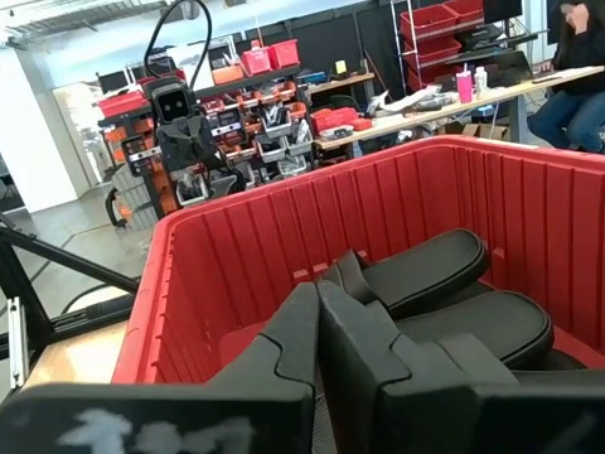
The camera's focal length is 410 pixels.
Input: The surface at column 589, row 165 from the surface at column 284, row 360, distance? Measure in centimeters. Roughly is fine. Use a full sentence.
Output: The distance from the surface at column 589, row 165 to the surface at column 284, row 360 is 42 centimeters.
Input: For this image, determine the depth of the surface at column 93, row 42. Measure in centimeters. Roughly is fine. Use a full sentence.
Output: The camera is separated from the surface at column 93, row 42 by 476 centimeters.
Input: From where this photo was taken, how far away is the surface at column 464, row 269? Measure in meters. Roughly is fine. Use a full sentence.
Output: Measured from the camera, the surface at column 464, row 269 is 0.45 meters away.
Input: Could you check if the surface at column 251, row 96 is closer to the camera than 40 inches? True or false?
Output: False.
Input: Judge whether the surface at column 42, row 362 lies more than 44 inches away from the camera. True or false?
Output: False.
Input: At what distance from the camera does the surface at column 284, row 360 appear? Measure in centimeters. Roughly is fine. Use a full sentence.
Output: Measured from the camera, the surface at column 284, row 360 is 6 centimeters away.
